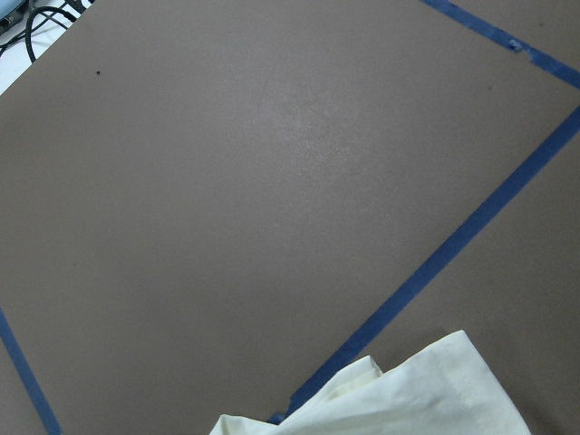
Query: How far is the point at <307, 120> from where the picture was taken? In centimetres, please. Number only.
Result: 30.1
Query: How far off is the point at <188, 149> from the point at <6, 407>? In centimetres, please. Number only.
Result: 22.8
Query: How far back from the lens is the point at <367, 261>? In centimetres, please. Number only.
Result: 25.7
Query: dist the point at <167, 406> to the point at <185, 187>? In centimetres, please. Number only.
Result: 15.1
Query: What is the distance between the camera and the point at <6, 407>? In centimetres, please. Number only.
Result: 29.9
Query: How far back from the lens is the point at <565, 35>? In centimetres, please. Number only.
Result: 26.5
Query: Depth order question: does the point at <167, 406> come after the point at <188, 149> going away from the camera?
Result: No
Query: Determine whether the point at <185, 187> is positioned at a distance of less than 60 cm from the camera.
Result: Yes
